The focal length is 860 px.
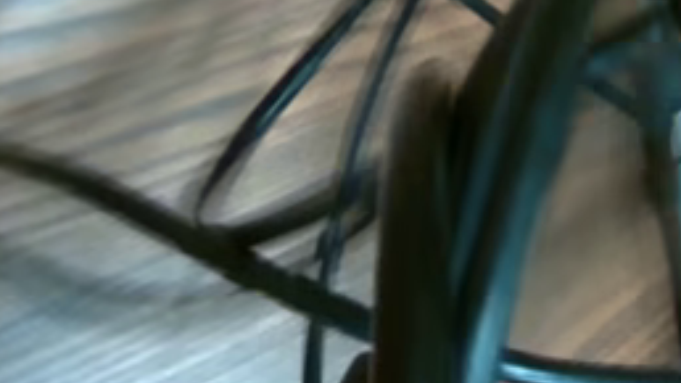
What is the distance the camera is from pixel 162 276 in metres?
0.243

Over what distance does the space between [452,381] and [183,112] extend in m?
0.176

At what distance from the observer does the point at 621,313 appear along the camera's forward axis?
0.318 m

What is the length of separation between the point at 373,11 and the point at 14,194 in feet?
0.353

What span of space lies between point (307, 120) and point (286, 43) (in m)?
0.023

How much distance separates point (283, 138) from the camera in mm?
247

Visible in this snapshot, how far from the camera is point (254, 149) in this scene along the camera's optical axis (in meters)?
0.244

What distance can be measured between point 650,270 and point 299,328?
141mm

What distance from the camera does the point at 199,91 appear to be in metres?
0.234

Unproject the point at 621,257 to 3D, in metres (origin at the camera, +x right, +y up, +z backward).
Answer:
(0.104, -0.024, -0.312)

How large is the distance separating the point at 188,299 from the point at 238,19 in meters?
0.078

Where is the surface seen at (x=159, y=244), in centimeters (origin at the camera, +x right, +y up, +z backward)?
(-4.8, -1.4, -24.0)

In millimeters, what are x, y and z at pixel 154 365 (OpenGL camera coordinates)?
(-50, -47, -248)

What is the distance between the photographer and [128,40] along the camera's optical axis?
0.224 m

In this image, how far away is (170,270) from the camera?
0.797 feet

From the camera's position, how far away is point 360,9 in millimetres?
248

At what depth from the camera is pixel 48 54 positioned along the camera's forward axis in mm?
217
